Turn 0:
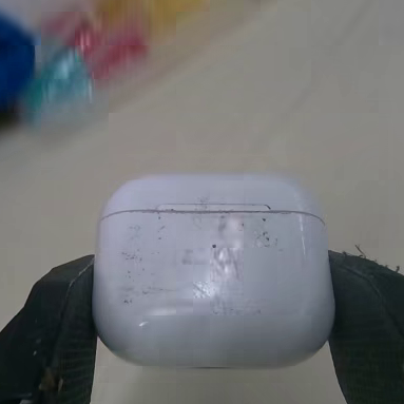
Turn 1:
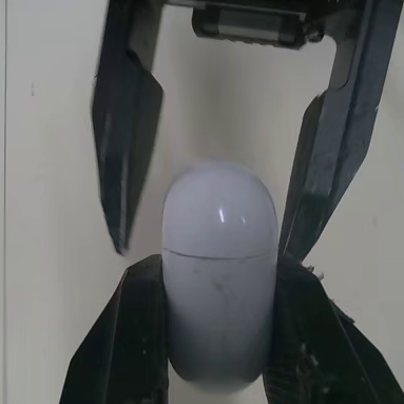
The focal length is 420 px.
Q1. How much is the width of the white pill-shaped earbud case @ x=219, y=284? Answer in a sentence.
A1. The width across the white pill-shaped earbud case @ x=219, y=284 works out to 2.0cm.

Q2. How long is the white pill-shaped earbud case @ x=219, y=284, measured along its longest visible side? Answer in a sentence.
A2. End to end, the white pill-shaped earbud case @ x=219, y=284 spans about 4.1cm.

